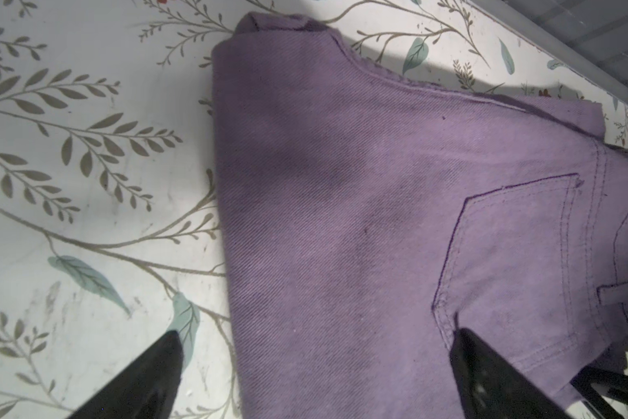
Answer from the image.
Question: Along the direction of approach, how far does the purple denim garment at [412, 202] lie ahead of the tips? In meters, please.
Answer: about 0.080 meters

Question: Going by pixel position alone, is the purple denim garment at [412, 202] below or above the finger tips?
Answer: above

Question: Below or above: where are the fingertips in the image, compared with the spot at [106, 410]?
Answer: above

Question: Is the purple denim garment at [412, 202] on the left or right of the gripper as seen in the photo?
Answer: right

